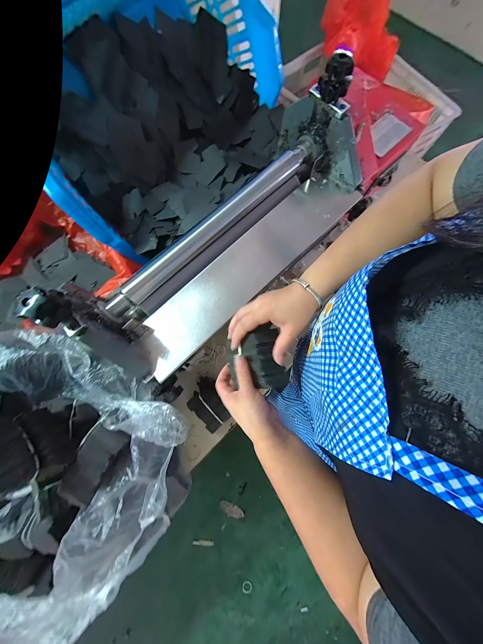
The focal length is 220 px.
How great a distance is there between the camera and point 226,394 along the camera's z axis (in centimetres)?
34.1

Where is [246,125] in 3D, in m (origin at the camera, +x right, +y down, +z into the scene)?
(0.013, -0.498, 0.553)

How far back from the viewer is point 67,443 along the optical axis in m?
0.332

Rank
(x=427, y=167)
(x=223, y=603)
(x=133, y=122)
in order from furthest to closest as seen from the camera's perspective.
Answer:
(x=223, y=603) > (x=133, y=122) > (x=427, y=167)

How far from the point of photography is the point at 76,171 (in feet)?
1.496

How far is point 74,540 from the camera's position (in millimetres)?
311

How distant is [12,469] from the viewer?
10.40 inches

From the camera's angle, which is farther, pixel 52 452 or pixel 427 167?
pixel 52 452

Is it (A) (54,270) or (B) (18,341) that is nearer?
(B) (18,341)

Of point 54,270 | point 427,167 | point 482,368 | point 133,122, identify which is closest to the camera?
point 482,368

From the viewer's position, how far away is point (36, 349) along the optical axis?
0.341 m

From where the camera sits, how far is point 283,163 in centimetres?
38.5

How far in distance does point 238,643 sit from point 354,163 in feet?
5.840

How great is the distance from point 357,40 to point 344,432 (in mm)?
1254

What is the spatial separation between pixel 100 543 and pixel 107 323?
1.053 ft

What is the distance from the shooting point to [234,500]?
3.586 ft

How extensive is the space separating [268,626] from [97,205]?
1.747 metres

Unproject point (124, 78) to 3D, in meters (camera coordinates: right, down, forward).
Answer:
(-0.220, -0.459, 0.412)

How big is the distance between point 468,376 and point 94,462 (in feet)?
1.479

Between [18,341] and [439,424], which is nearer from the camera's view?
[439,424]

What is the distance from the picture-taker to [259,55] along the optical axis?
0.455 meters

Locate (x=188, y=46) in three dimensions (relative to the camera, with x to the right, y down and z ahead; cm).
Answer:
(-11.6, -60.6, 48.0)

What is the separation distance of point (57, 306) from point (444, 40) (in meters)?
2.929
